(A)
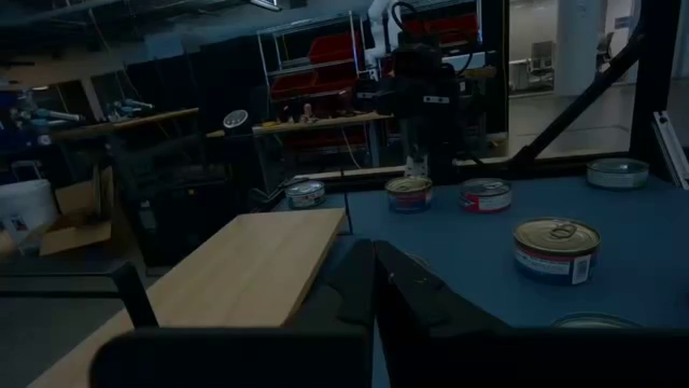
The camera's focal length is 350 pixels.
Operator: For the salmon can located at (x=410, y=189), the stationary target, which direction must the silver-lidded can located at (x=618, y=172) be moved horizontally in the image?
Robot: Left.
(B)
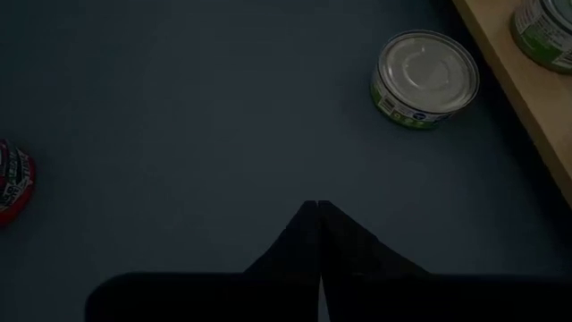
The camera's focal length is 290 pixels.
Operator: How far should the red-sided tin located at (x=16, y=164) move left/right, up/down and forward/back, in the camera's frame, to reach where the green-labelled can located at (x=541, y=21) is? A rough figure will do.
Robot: 40 centimetres to the right, 11 centimetres up and 0 centimetres back.
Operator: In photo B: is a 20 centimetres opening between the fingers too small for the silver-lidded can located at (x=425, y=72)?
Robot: No.
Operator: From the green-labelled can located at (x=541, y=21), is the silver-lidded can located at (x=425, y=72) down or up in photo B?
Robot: Down.
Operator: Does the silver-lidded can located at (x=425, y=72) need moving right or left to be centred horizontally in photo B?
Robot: Left.
